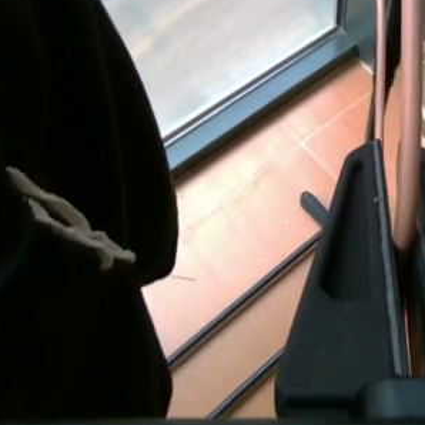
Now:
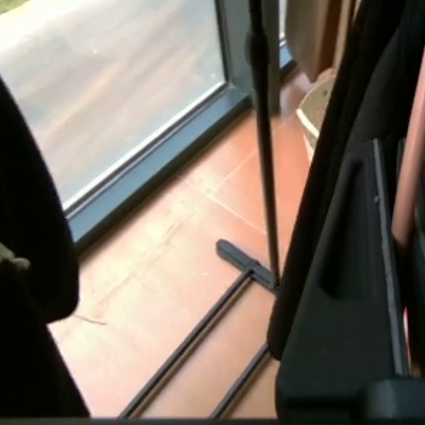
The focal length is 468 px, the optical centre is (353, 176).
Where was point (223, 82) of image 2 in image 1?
[334, 25]
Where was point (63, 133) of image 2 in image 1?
[176, 60]
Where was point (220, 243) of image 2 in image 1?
[305, 194]
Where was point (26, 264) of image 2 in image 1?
[132, 258]
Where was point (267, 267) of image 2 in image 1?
hidden
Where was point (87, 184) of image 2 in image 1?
[192, 111]
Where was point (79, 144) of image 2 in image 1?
[188, 73]
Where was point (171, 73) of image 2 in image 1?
[285, 11]
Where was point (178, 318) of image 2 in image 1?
[256, 259]
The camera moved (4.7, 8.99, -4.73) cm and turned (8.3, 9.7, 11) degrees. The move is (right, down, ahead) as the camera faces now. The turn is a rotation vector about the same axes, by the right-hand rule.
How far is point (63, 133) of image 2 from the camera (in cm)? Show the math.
In image 1: (176, 60)
Lens distortion: small
Corrected for the turn = (176, 60) rotated by (-8.3, -9.7, -11) degrees = (69, 169)
Shift in y = 169 - 133 = 36 px
Pixels from centre = 169 - 176 = -7 px
Depth = (focal length × move down - pixels from centre × move ahead) / shift = (468 × 8.99 - (-7) × (-4.73)) / 36 = (4207.32 - 33.11) / 36 = 4174.21 / 36 = 116.0 cm
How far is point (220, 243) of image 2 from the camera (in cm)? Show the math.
In image 1: (305, 194)
Lens distortion: small
Corrected for the turn = (305, 194) rotated by (-8.3, -9.7, -11) degrees = (233, 281)
Shift in y = 281 - 243 = 38 px
Pixels from centre = 281 - 176 = 105 px
Depth = (focal length × move down - pixels from centre × move ahead) / shift = (468 × 8.99 - 105 × (-4.73)) / 38 = (4207.32 - (-496.65)) / 38 = 4703.97 / 38 = 123.8 cm
